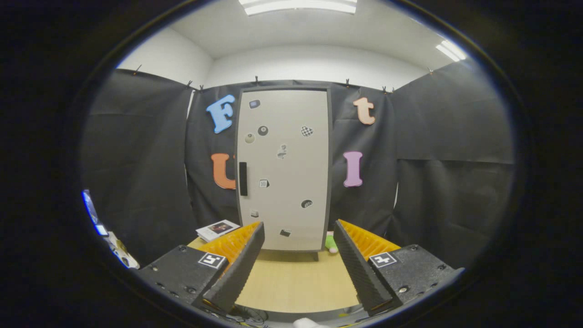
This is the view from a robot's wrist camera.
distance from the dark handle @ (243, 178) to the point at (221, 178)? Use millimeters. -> 581 millimeters
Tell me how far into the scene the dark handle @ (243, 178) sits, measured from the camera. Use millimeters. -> 597 millimeters
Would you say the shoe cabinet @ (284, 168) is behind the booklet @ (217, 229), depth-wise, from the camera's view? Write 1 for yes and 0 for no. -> 0
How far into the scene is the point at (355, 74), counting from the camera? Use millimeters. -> 1107 millimeters
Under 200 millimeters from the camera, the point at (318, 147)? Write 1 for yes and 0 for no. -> 0
